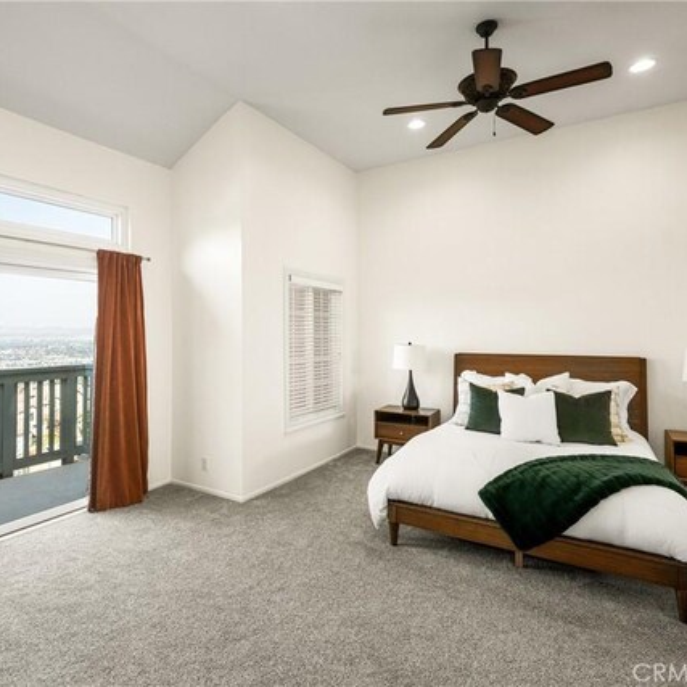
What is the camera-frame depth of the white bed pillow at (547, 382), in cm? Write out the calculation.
Opposite edges: (529, 392), (569, 373)
True size across the view ≈ 40.0 cm
Size in the image = √((569 − 529)² + (392 − 373)²) = 44 px
Focal length ≈ 460 px
Distance from the camera = focal length × true size / size in the image = 460 × 40.0 / 44 = 418.2 cm
